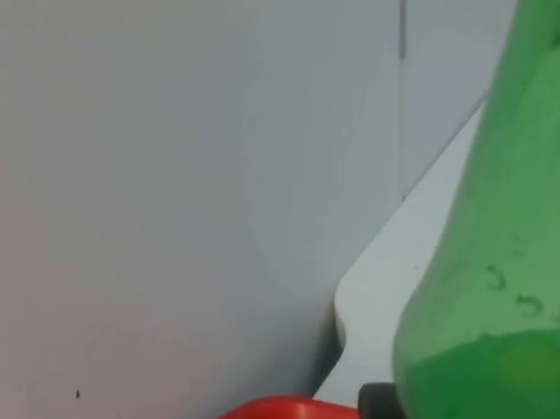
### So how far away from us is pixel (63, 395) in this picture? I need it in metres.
approx. 0.232 metres

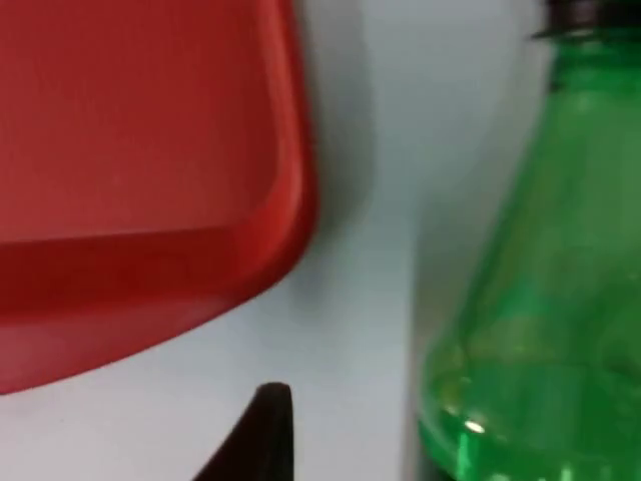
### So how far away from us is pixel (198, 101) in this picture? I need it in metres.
approx. 0.144 metres

